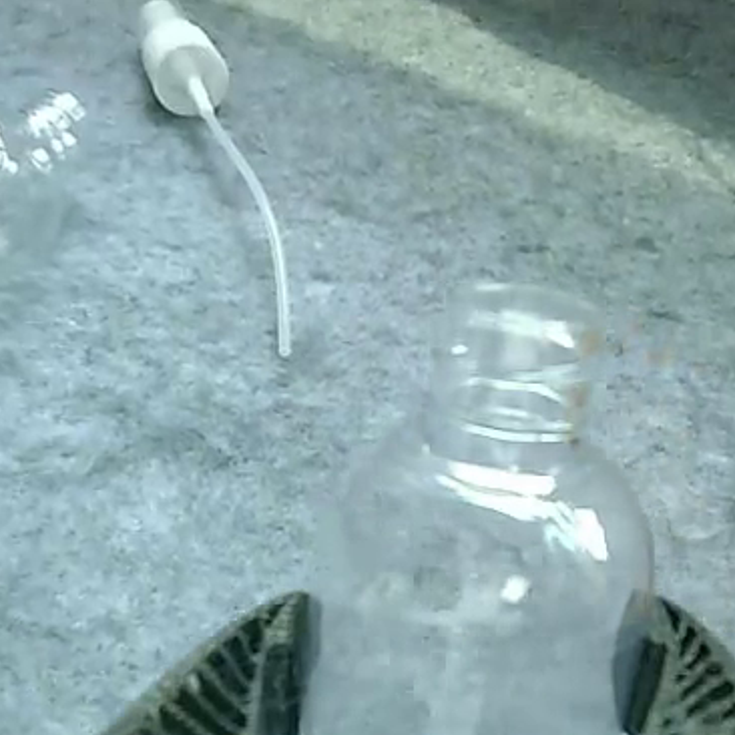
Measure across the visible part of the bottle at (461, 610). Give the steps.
Actual size ~ 4.2 cm
Endpoints: (319, 594), (643, 632)
Size in the image = sqrt((643 - 319)**2 + (632 - 594)**2) = 326 px
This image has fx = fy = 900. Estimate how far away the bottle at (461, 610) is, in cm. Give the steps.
Depth = focal length * actual size / size in the image = 900 * 4.2 / 326 = 11.6 cm
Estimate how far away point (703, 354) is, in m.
0.24
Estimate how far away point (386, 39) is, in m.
0.31
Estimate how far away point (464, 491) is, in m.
0.12
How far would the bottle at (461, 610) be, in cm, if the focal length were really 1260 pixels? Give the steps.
Depth = focal length * actual size / size in the image = 1260 * 4.2 / 326 = 16.2 cm
